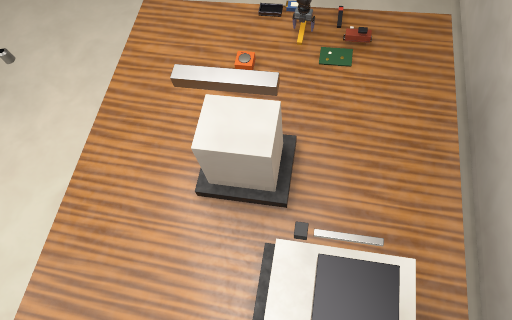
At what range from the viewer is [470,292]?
236.6 cm

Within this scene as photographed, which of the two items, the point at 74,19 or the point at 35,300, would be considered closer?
the point at 35,300

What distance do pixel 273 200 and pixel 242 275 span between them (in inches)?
14.12

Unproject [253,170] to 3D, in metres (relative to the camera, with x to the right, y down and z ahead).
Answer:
(-0.010, 0.044, 1.614)

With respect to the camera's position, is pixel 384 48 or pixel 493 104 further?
pixel 493 104

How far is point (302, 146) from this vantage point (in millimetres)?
1953

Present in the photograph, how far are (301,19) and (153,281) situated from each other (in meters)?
1.554

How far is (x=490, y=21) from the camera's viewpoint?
267.9cm

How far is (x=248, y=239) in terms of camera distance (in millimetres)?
1770

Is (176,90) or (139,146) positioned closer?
(139,146)

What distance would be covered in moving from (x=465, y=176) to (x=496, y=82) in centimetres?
65.2

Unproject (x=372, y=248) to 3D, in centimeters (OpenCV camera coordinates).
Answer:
(51.2, 38.9, 170.2)

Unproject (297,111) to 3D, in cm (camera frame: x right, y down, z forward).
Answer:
(21.9, -25.6, 204.7)

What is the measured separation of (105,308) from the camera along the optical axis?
5.554ft

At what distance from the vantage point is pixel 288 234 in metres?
1.763

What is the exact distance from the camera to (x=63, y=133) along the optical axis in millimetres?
3158

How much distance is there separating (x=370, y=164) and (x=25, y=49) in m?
3.385

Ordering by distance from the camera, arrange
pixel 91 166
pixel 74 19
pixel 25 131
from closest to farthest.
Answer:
pixel 91 166 < pixel 25 131 < pixel 74 19

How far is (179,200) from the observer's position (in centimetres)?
188.5

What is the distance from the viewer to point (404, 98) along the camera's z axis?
6.636 ft

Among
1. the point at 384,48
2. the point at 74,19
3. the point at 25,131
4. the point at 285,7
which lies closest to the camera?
the point at 384,48

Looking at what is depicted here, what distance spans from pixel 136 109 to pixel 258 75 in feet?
3.646

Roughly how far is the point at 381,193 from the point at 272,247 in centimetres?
57.4
